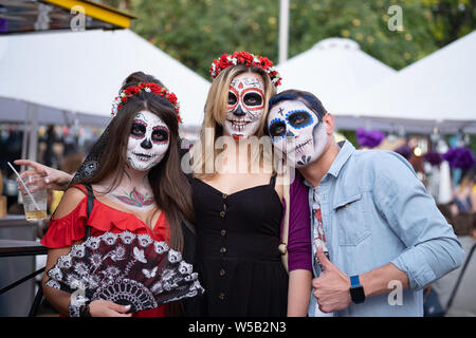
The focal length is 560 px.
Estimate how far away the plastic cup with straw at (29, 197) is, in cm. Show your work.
Edges: (10, 162), (30, 221)
Actual size: about 38.2 cm
Size in the image = sqrt((30 - 10)^2 + (221 - 162)^2) = 62 px
Depth = focal length * actual size / size in the image = 560 * 38.2 / 62 = 345.0 cm
